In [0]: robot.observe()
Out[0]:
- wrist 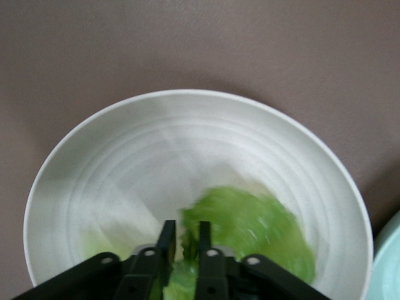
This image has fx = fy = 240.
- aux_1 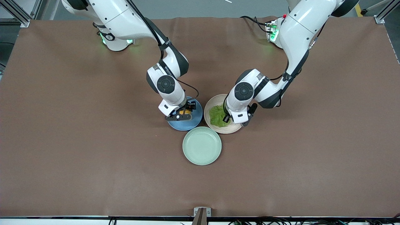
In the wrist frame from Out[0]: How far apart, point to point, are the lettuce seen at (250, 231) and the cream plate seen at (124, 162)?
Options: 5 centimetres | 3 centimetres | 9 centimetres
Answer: 9 centimetres
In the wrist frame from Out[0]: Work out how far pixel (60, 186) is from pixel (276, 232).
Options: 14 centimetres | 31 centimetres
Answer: 14 centimetres
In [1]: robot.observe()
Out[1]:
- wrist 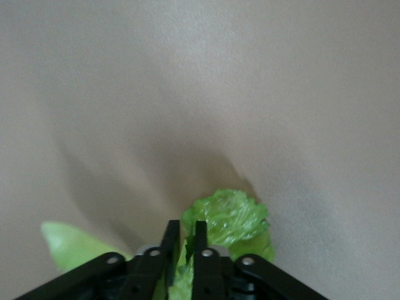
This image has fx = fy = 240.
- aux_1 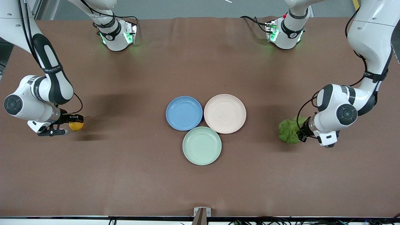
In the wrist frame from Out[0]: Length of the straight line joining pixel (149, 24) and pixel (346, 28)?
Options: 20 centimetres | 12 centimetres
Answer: 12 centimetres
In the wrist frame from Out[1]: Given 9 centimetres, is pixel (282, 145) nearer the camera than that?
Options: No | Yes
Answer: No
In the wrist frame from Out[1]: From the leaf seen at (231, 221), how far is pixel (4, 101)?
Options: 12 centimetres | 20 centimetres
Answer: 20 centimetres
